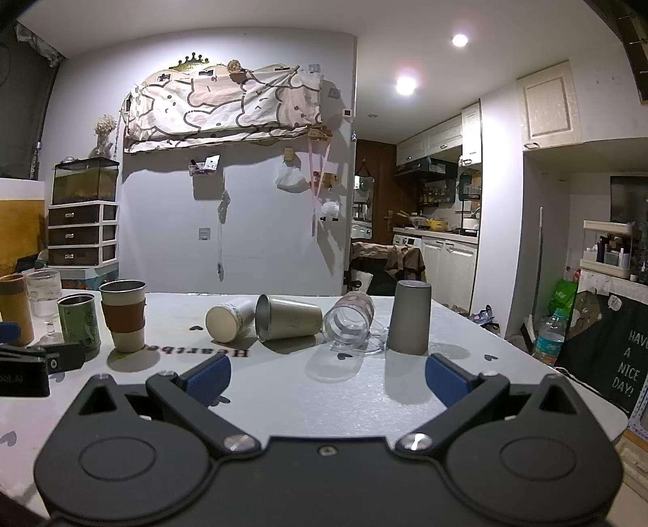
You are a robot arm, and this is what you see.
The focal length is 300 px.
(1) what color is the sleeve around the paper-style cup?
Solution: Brown
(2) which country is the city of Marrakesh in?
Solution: Morocco
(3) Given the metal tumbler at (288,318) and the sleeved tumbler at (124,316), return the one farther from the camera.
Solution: the metal tumbler
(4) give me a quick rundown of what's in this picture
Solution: A black two-fingered gripper with blue pads faces a table of assorted cups, some upright and some on their sides, in a home with a kitchen in the background.
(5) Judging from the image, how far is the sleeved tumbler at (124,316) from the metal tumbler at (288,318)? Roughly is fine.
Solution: 264 mm
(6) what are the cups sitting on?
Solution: They're on a white tabletop with small dark heart shapes on it.
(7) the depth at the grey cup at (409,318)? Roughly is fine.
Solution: 474 mm
